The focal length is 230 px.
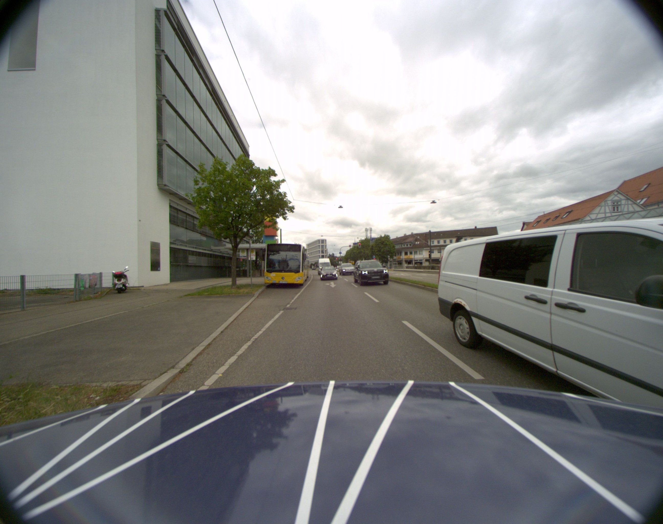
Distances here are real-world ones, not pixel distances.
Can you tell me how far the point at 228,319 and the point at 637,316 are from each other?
784cm

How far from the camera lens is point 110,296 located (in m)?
11.8

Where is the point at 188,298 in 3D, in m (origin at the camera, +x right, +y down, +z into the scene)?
(-6.80, 1.61, 10.95)

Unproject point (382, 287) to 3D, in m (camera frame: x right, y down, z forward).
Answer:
(3.31, 1.52, 15.47)

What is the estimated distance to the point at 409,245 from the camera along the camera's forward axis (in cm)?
7882

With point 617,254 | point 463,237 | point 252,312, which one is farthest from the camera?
point 463,237

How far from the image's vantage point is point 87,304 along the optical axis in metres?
9.37

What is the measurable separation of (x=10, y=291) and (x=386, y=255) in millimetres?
72195

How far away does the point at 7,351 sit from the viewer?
14.9 feet

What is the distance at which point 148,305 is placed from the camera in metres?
9.33

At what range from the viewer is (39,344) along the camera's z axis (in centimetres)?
488

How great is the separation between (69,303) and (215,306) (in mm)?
7105

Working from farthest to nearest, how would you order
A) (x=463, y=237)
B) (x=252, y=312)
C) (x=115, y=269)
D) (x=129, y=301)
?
1. (x=463, y=237)
2. (x=115, y=269)
3. (x=129, y=301)
4. (x=252, y=312)

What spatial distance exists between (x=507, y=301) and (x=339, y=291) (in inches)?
460

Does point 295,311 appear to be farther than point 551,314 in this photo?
Yes

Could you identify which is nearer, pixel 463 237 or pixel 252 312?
pixel 252 312

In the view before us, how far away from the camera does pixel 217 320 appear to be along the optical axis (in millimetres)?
7061

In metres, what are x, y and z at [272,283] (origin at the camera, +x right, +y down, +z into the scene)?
(-3.89, 1.23, 15.02)

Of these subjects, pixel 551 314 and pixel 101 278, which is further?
pixel 101 278

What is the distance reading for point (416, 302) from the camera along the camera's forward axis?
9524 millimetres

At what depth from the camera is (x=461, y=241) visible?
7655 cm

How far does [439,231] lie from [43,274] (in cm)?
8395

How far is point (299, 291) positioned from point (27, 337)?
10642mm
